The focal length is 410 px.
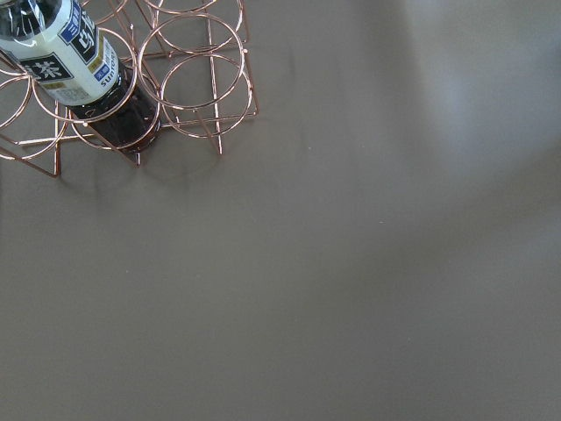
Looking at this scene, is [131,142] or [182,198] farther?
[182,198]

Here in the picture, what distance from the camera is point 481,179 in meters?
0.423

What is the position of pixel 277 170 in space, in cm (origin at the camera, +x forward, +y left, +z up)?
(43.0, 0.4, 4.5)

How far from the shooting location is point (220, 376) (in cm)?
39.0

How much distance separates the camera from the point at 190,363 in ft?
1.290

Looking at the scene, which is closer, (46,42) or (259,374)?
(46,42)

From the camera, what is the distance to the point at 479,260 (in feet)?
1.335

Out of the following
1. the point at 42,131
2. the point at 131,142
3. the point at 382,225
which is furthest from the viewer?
the point at 42,131

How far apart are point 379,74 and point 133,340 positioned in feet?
1.243

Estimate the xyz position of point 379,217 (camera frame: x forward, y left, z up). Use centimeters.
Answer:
(41.7, -10.0, -0.5)

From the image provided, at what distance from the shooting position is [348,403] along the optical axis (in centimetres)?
38.3

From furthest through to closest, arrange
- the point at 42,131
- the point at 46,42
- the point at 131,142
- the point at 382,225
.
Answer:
the point at 42,131 → the point at 382,225 → the point at 131,142 → the point at 46,42

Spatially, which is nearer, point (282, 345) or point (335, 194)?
point (282, 345)

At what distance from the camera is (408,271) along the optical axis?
0.406 meters

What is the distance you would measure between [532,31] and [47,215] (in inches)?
22.30

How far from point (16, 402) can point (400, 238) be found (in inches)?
16.05

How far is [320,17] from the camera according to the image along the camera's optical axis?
46.4 cm

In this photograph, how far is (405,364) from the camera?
38.9cm

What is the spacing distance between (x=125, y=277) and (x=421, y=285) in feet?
0.968

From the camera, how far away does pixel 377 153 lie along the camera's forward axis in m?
0.431

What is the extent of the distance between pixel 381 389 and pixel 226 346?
0.501ft

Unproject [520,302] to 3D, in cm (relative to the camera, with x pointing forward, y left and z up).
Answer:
(39.8, -23.4, -8.7)

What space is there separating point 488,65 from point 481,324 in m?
0.278
